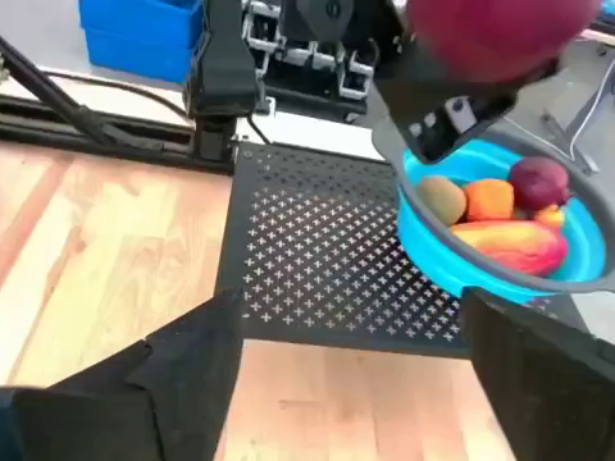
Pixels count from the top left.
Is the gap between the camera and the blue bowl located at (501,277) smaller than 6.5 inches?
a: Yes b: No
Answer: b
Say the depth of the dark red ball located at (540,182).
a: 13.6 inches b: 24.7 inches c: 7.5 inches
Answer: a
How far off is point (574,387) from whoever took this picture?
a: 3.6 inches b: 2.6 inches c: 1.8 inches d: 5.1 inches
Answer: b
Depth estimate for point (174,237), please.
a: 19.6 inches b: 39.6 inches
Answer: a
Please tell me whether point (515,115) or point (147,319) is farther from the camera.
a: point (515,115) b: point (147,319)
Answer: a
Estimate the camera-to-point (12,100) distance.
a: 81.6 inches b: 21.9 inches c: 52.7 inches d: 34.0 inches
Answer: b
